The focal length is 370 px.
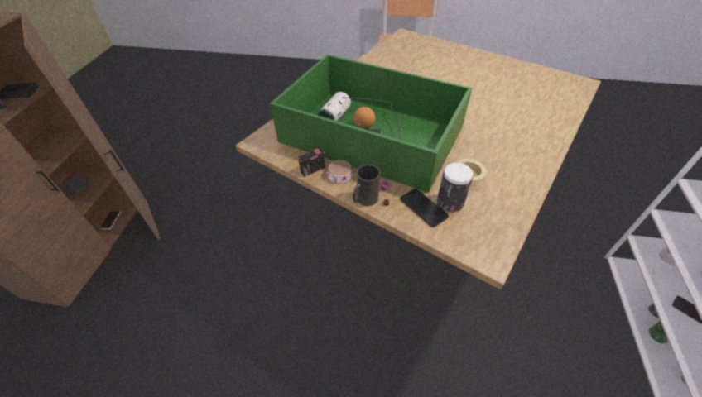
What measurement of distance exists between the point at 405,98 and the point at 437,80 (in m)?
0.156

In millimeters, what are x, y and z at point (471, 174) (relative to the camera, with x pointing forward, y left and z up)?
(1057, -348, 68)

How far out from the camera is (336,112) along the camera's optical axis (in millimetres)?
1413

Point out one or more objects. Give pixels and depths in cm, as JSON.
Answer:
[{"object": "mug", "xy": [367, 188], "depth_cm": 110.3}, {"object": "jar", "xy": [335, 107], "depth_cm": 141.6}, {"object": "phone", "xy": [424, 208], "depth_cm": 114.3}, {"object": "can", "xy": [339, 171], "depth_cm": 122.4}]

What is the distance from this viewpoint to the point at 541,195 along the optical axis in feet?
3.871

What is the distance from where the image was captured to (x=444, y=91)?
1355mm

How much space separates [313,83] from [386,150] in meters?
0.501

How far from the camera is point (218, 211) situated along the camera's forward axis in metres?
2.360

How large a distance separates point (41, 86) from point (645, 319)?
3.120 metres

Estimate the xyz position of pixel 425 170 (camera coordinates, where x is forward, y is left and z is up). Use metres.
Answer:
(1.139, -0.231, 0.086)

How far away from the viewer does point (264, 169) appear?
2615 millimetres

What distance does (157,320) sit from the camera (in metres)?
1.869

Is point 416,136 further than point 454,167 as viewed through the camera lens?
Yes

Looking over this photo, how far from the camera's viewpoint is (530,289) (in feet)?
6.386

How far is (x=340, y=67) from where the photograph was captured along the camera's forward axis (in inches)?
59.07

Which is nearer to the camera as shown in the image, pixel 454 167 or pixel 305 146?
pixel 454 167

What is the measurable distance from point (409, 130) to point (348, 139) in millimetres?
327
